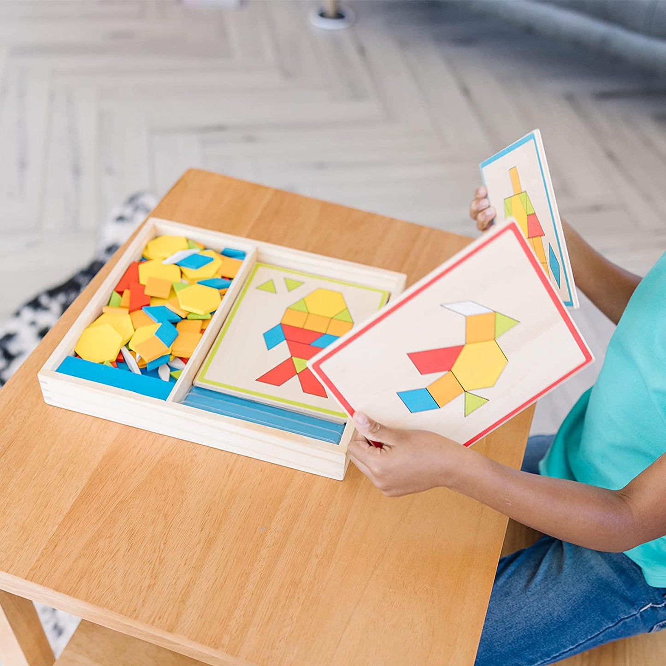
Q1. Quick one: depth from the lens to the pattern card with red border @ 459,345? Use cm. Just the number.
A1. 94.2

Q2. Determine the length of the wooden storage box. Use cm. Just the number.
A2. 35.7

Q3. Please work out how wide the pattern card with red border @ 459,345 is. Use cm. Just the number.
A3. 14.2

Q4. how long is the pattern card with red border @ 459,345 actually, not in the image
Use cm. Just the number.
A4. 20.7

